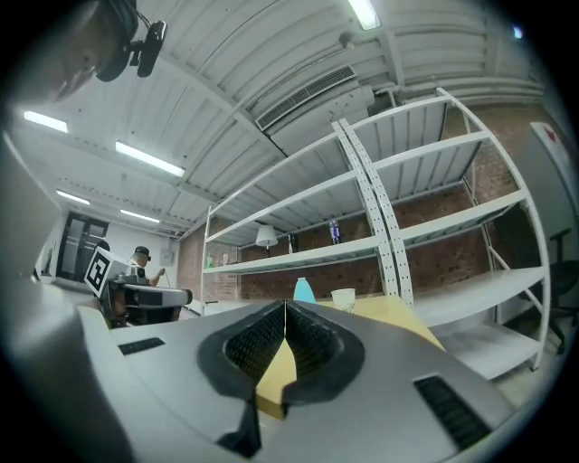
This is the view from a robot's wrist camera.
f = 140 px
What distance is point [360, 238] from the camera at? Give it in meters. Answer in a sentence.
The camera is separated from point [360, 238] by 1.21 m.

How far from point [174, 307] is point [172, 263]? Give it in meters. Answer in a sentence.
The Euclidean distance from point [172, 263] to point [174, 307] measures 6.27 m.

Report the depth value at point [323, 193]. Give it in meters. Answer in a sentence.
Relative to the camera, point [323, 193] sits at a depth of 0.94 m.

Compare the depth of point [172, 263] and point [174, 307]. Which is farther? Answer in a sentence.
Comparing how far point [172, 263] and point [174, 307] are from the camera, the farther is point [172, 263].

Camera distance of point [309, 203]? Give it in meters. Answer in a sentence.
The picture puts point [309, 203] at a depth of 1.06 m.

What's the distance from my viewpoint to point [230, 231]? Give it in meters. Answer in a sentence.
The distance between the camera and point [230, 231] comes out to 1.43 m.

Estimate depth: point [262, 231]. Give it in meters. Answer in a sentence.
The camera depth at point [262, 231] is 1.26 m.

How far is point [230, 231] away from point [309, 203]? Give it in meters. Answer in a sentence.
The vector from point [230, 231] to point [309, 203] has a length of 0.91 m.

